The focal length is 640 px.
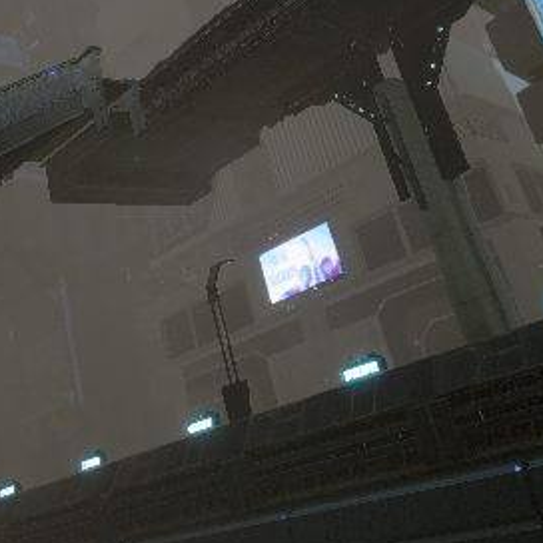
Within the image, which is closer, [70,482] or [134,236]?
[70,482]

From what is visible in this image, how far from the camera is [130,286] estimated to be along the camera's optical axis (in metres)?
49.6

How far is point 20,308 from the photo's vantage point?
51.3m

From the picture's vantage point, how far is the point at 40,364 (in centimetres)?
5178

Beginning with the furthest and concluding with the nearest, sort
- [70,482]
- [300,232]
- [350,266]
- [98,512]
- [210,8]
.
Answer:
[210,8] → [300,232] → [350,266] → [70,482] → [98,512]

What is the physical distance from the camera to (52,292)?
4958cm

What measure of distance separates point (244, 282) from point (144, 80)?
19073mm

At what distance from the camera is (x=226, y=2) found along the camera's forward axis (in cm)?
3765

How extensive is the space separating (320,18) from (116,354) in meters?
36.1

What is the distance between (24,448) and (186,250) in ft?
77.0

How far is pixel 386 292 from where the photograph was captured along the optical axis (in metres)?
31.4

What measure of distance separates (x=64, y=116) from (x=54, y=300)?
109ft

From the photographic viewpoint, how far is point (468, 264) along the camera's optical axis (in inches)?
621

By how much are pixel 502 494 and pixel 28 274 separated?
42.6 m

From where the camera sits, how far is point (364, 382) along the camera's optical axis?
15.5 metres

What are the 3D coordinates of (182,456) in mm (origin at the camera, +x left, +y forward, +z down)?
(2330, 19466, 4832)

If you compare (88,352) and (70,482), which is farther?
(88,352)

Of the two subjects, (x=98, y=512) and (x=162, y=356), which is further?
(x=162, y=356)

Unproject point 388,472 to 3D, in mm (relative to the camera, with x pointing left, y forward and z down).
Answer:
(-2548, 14503, 4078)

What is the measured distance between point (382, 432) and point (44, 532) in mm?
14535

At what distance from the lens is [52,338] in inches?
1979

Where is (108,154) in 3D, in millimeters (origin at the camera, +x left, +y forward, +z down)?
(5311, 21391, -3988)

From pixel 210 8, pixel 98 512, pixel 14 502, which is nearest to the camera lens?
pixel 98 512
